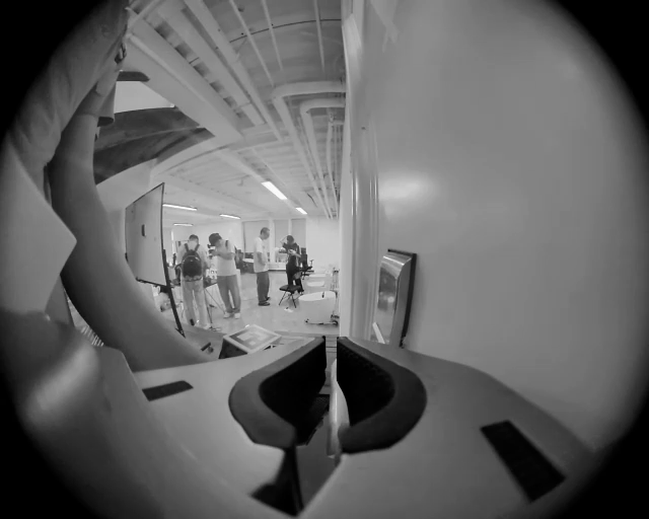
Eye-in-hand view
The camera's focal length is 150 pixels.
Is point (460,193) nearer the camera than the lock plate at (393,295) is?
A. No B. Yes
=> B
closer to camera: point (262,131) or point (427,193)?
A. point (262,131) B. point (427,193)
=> B
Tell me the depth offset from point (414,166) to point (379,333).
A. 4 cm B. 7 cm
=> B
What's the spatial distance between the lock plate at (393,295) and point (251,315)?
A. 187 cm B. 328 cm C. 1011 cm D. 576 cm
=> B
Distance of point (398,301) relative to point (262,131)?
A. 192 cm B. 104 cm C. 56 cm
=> A
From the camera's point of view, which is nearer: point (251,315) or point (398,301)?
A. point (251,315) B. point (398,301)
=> B
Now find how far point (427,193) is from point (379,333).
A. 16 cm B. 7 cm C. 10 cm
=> A
